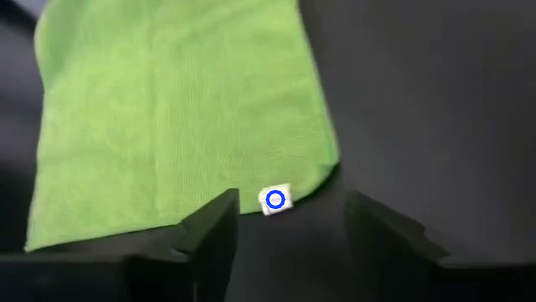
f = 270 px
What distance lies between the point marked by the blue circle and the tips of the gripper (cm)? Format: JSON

{"result_cm": 9.2}

